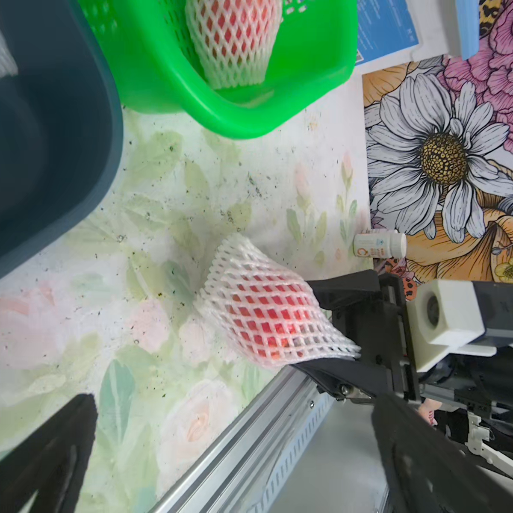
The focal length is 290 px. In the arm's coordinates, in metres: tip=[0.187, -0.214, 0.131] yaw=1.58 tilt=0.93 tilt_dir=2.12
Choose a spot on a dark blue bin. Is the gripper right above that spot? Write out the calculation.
Dark blue bin: at (6, 154)
Going straight down, the gripper lands at: (84, 330)
Gap right in the picture ≈ -0.036 m
Gap up in the picture ≈ 0.093 m
Picture right, in the arm's axes = (cos(yaw), sin(yaw)) = (cos(1.58), sin(1.58)) = (-0.009, 1.000)
Picture up, in the arm's axes = (-sin(yaw), cos(yaw)) = (-1.000, -0.009)
Move = gap right × picture right + gap up × picture up = -0.036 × (-0.009, 1.000) + 0.093 × (-1.000, -0.009) = (-0.093, -0.037) m
Goal = tip + move = (0.187, -0.214) + (-0.093, -0.037) = (0.094, -0.251) m
Length of the move = √((-0.093)² + (-0.037)²) = 0.100 m
Lined up (within 0.02 m)? 0.100 ≥ 0.02, so no
